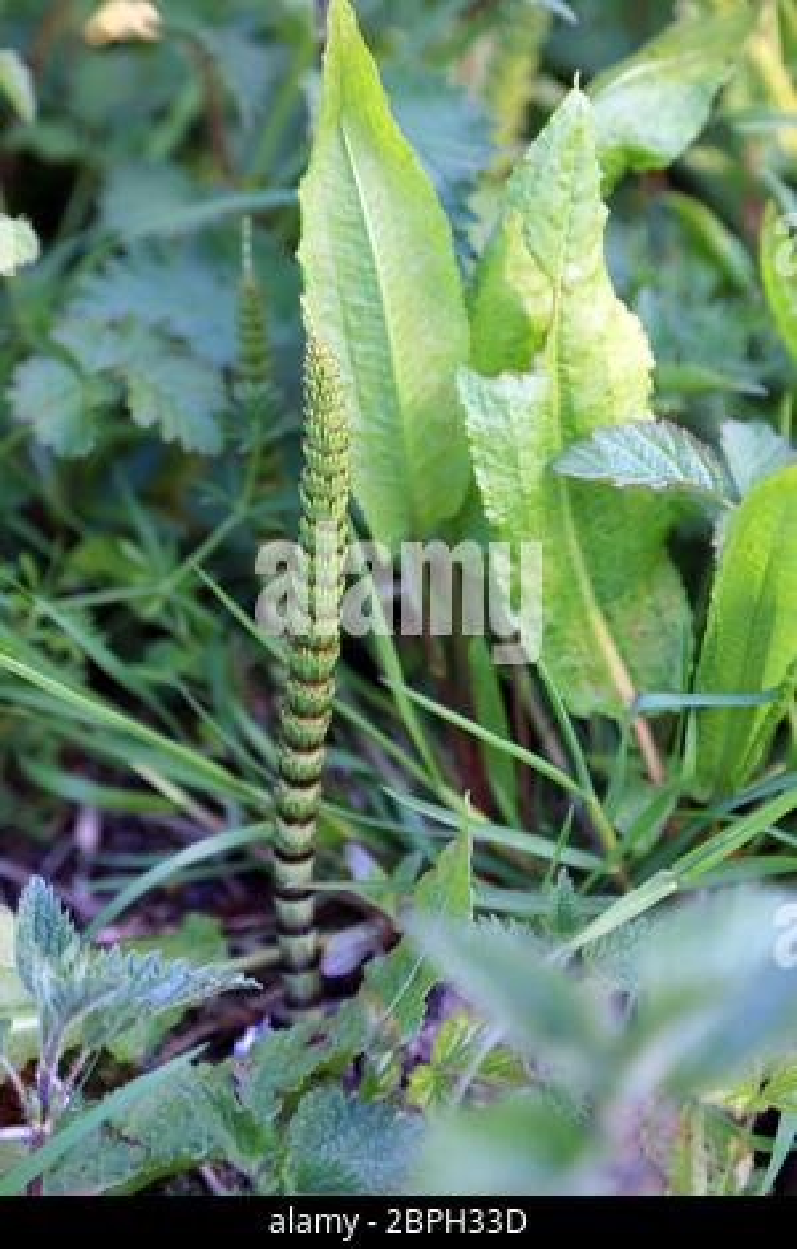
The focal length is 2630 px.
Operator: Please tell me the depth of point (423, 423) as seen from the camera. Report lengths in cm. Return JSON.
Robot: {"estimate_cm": 103.6}
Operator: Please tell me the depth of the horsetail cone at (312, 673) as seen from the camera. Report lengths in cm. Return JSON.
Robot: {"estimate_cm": 94.9}
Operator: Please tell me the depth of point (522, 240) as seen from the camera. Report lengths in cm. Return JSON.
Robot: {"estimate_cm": 100.0}
